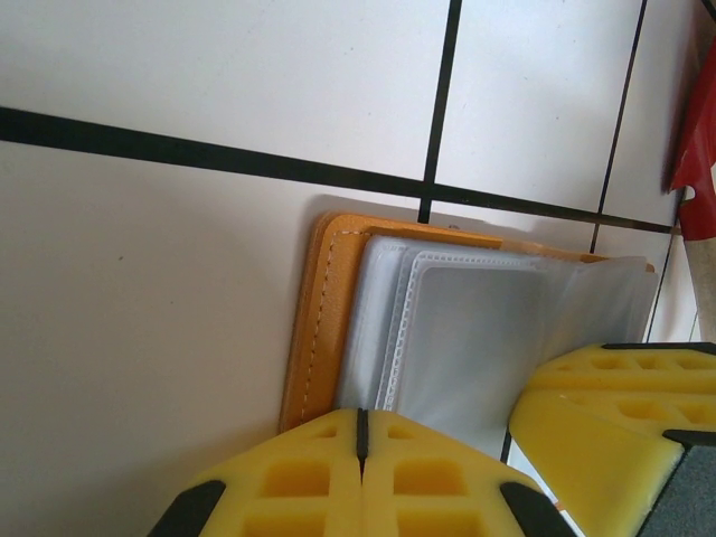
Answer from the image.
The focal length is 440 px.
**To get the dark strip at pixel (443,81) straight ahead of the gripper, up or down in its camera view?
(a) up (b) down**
a

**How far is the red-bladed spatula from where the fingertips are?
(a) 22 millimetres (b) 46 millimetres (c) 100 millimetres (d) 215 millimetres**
d

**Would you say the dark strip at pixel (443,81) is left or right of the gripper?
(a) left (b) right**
b

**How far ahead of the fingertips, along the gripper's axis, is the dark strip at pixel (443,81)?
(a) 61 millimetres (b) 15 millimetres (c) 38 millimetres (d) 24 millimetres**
c

